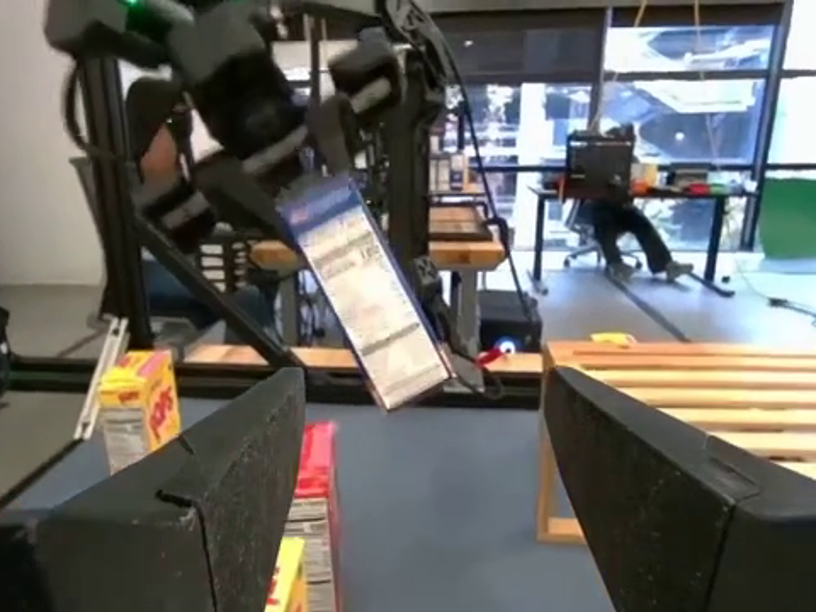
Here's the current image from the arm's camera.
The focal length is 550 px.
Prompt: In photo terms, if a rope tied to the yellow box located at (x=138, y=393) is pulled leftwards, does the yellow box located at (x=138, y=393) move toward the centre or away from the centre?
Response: away from the centre

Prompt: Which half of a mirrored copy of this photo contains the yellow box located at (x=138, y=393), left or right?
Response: right

